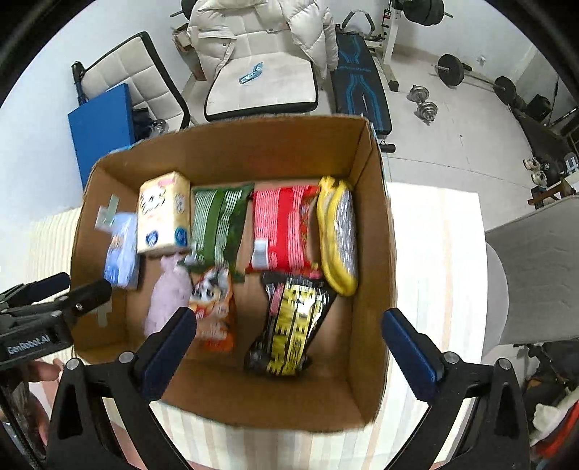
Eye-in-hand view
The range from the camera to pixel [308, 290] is 22 cm.
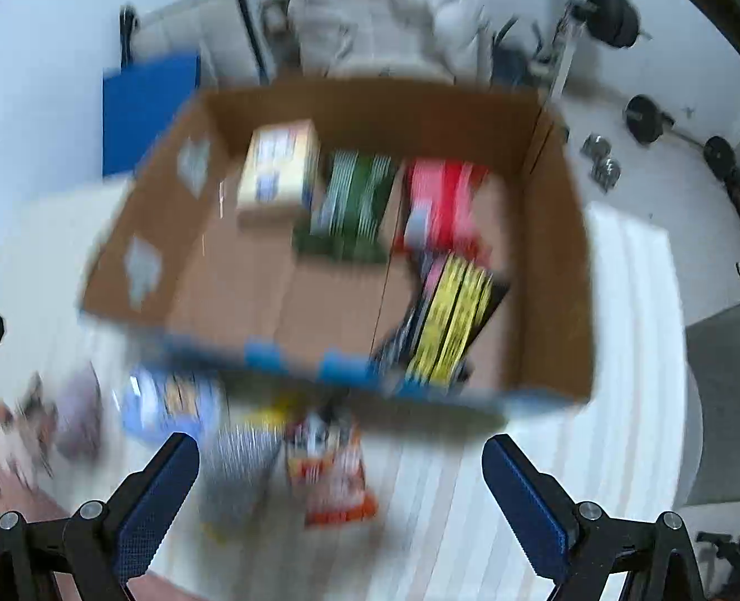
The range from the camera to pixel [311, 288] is 28 cm.
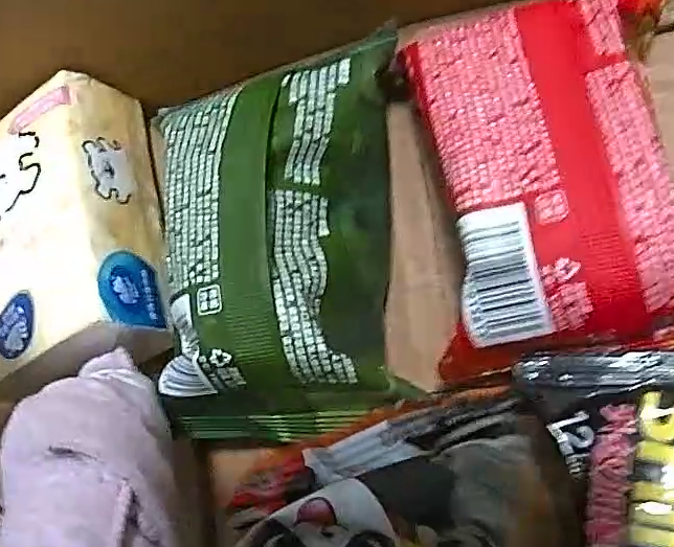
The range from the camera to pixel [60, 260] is 16 cm.
